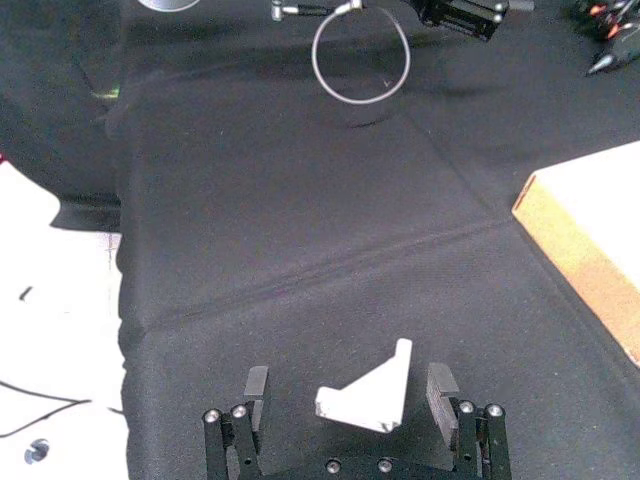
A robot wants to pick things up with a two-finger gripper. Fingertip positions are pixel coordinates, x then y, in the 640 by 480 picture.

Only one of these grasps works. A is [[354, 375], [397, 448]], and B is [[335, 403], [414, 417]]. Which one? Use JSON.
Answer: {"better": "A", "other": "finger_hits_object"}

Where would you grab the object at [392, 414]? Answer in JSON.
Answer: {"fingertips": [[350, 370], [405, 452]]}

